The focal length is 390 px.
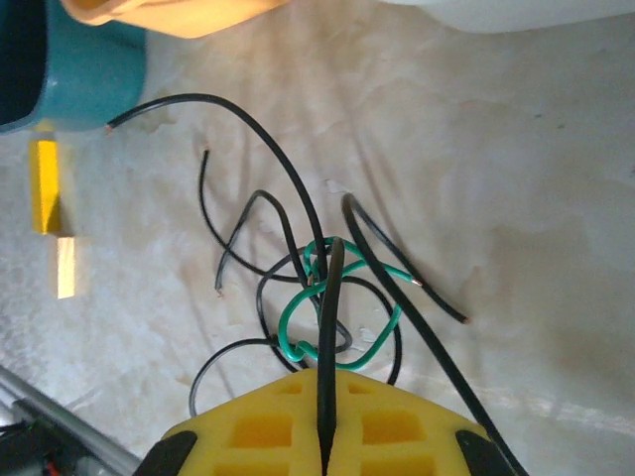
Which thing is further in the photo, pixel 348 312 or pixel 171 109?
pixel 171 109

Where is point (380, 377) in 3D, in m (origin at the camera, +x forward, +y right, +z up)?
(0.181, 0.029, -0.063)

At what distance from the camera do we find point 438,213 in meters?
0.16

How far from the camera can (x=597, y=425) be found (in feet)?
0.43

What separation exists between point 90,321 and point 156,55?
24.6 cm

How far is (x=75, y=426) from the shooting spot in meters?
0.40

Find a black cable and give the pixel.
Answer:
(327, 358)

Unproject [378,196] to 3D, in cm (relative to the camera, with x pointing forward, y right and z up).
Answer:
(17.4, 2.7, 2.0)

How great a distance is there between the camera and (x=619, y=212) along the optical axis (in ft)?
0.40

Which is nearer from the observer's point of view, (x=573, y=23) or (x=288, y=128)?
(x=573, y=23)

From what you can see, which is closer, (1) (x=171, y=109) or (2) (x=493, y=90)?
(2) (x=493, y=90)

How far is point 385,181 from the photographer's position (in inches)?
6.76

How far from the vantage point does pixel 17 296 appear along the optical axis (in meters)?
0.48

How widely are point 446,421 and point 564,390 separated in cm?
9.8

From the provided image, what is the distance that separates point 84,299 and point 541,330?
37.8 cm

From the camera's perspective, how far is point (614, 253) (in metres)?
0.12

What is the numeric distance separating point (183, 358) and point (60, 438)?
27.3cm

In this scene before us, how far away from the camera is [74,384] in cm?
39.7
